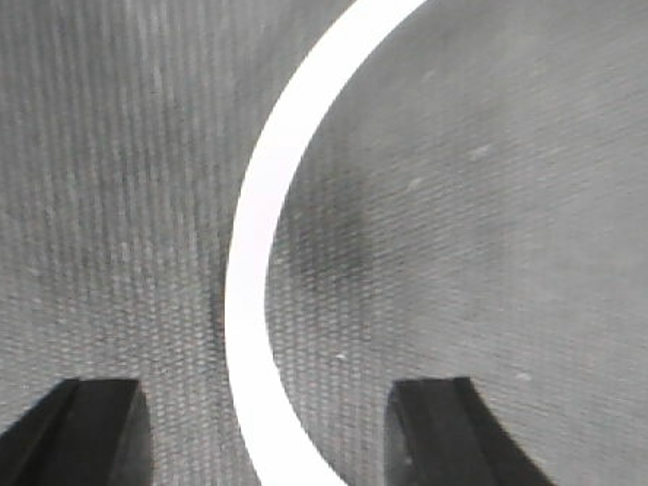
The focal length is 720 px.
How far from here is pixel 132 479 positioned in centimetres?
9.4

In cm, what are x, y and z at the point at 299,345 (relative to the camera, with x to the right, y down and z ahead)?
(-0.6, 2.3, 16.6)

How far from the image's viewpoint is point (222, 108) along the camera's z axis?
0.151 m

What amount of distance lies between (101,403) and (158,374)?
70 millimetres

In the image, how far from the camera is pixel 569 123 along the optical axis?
6.27 inches

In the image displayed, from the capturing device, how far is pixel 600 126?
0.160 m

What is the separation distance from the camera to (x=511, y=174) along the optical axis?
0.161m

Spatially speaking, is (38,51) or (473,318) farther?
(473,318)

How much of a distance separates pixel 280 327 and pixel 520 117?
0.070m

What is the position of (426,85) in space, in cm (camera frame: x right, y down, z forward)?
(2.2, -3.4, 15.4)

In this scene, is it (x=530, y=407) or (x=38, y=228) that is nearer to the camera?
(x=38, y=228)

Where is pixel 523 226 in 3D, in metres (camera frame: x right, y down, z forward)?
(0.044, -0.004, 0.164)

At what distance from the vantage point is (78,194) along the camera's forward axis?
0.503ft

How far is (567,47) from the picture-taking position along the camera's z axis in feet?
0.509

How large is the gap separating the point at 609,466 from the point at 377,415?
0.057 m

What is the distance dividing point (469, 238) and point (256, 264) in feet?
0.157

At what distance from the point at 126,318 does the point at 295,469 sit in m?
0.051

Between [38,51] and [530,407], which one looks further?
[530,407]

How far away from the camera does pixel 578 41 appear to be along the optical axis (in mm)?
155

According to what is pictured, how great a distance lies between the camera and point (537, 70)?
156 mm

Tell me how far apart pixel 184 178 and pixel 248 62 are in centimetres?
2.9
